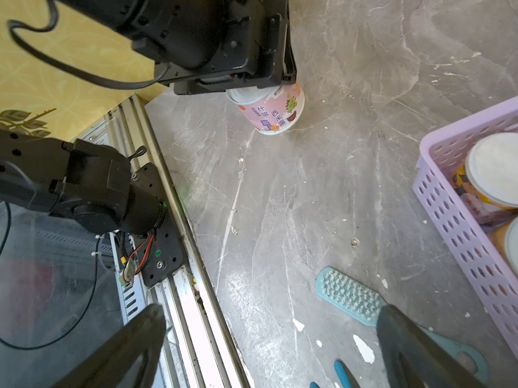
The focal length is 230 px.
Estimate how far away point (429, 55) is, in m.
0.351
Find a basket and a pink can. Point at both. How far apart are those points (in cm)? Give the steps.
Basket: at (462, 235), depth ≈ 21.1 cm
Pink can: at (268, 112), depth ≈ 25.6 cm
Gap across the image ≈ 21.5 cm
Depth gap = 25.6 - 21.1 = 4.5 cm
Distance = sqrt(gap across the image^2 + depth gap^2) = sqrt(21.5^2 + 4.5^2) = 22.0 cm
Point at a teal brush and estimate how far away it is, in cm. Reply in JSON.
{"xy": [350, 294], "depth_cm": 25.2}
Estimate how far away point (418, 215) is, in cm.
27.2
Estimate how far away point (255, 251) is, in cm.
31.3
